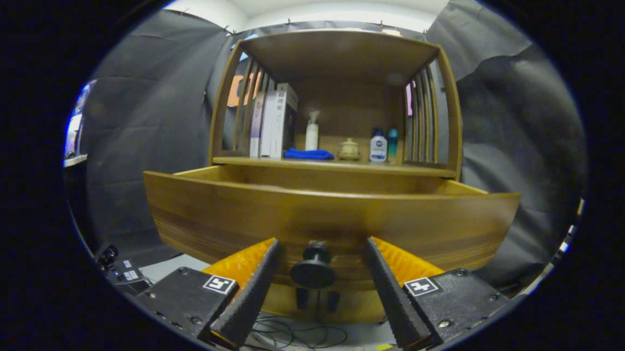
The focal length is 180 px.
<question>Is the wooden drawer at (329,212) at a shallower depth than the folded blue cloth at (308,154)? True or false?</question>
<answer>true</answer>
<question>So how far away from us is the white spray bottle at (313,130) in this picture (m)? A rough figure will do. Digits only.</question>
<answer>0.61</answer>
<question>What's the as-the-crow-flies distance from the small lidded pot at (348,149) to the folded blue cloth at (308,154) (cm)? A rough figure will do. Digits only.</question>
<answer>14</answer>
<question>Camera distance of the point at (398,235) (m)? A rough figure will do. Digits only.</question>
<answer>0.14</answer>
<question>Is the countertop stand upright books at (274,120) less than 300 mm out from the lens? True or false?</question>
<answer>false</answer>
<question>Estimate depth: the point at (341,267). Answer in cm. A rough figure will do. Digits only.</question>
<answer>15</answer>
